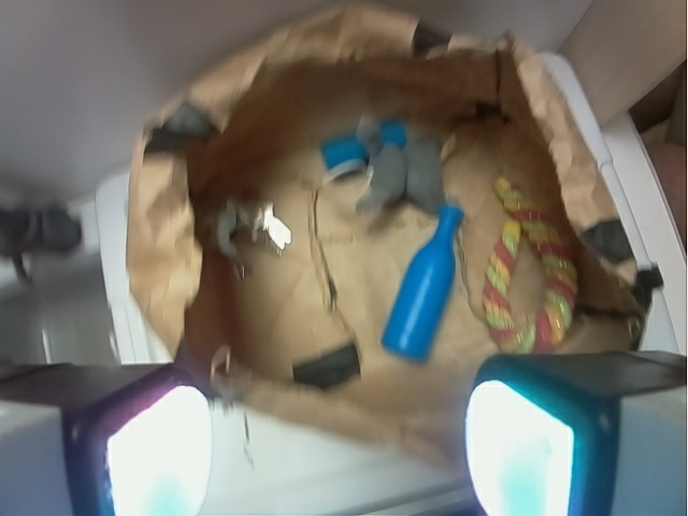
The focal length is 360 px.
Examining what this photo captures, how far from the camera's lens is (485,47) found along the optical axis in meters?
0.161

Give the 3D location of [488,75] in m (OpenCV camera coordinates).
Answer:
(0.089, -0.103, 0.188)

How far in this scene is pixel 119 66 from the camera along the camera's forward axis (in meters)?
0.203

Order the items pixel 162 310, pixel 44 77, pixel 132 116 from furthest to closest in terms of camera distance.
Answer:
pixel 132 116, pixel 44 77, pixel 162 310

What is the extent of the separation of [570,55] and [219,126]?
29.4cm

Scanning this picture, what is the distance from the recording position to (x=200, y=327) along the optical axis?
171 millimetres

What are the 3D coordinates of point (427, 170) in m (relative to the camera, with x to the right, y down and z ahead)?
(0.070, -0.065, 0.247)

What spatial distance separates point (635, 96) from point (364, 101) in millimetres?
194

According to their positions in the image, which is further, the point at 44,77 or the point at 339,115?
the point at 339,115

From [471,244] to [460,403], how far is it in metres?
0.117

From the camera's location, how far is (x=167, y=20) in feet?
0.602

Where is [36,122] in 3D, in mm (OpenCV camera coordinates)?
(-198, -96, 222)

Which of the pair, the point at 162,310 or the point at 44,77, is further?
the point at 44,77

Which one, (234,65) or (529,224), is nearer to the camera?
(234,65)

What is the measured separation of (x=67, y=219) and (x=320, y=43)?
0.833 feet

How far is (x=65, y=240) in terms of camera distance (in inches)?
11.30

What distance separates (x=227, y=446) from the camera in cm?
25.9

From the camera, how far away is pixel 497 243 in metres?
0.264

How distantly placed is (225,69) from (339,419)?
0.185 meters

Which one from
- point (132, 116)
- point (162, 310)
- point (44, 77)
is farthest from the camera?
point (132, 116)

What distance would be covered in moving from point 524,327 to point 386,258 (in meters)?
0.106

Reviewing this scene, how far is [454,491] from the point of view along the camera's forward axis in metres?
0.243

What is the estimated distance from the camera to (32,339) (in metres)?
0.295
